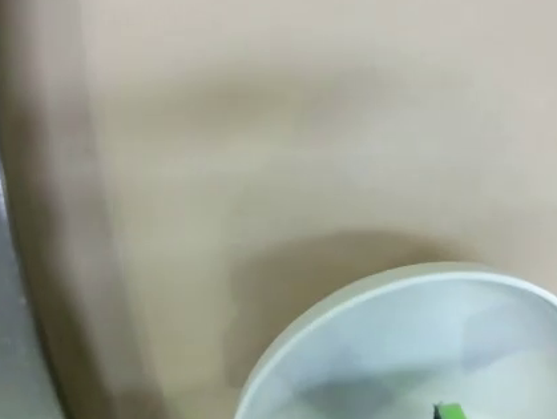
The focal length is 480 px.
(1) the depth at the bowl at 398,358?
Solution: It's 6.0 inches away.
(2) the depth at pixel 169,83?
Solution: It's 5.5 inches away.
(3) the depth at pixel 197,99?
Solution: It's 5.6 inches away.
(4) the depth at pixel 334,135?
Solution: It's 5.6 inches away.
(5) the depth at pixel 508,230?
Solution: It's 5.9 inches away.
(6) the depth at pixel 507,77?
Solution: It's 5.5 inches away.
